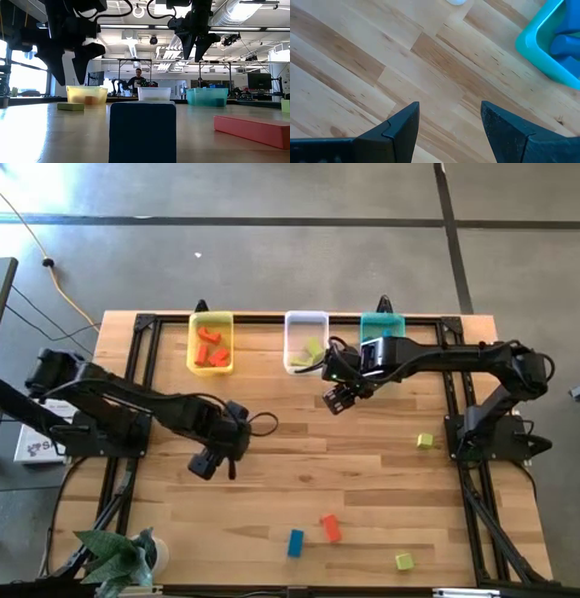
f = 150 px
Left or right of the gripper: the teal bin at (548, 41)?
right
Depth reading at the teal bin at (548, 41)? Round it.
about 10 in
